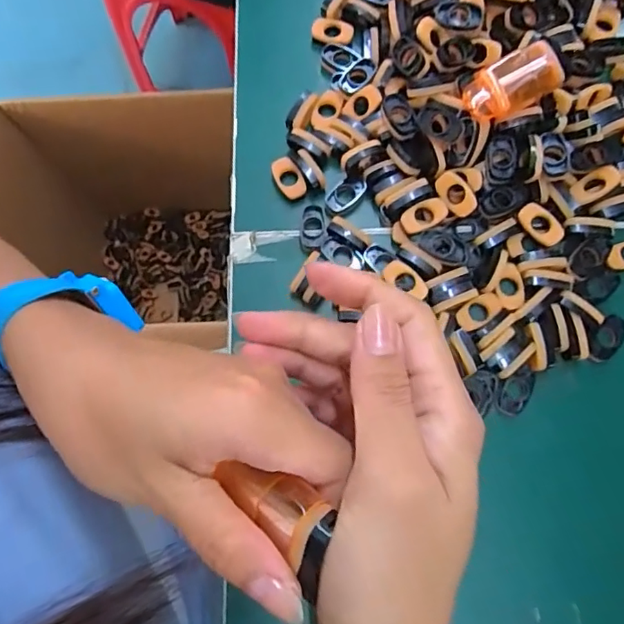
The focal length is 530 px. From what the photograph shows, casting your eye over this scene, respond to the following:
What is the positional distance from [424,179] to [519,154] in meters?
0.070

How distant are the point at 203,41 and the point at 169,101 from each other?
2.340ft

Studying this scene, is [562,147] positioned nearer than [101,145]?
Yes

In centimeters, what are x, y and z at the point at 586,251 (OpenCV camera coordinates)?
(18.8, -4.1, 36.1)

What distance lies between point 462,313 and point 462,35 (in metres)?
0.202

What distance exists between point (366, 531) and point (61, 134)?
818 millimetres

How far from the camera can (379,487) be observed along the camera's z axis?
0.481 ft

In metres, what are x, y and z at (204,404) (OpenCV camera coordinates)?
(-0.032, 0.028, 0.159)

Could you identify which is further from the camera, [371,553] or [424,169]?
[424,169]

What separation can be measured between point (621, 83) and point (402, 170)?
0.605 ft

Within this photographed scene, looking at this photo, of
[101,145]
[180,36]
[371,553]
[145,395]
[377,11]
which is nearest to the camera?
[371,553]

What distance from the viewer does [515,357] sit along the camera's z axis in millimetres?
344

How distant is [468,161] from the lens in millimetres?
369

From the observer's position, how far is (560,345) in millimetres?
349

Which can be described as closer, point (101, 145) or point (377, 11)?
point (377, 11)

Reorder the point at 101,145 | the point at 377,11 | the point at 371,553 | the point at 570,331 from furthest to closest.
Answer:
1. the point at 101,145
2. the point at 377,11
3. the point at 570,331
4. the point at 371,553

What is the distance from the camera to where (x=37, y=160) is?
808 millimetres

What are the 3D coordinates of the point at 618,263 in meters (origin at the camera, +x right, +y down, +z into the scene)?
(0.211, -0.034, 0.363)

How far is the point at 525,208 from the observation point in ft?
1.193

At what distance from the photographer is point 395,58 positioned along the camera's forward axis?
0.380m

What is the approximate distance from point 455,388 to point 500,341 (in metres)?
0.196

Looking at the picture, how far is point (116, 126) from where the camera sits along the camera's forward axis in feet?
2.588

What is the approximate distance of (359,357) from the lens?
17.3 centimetres
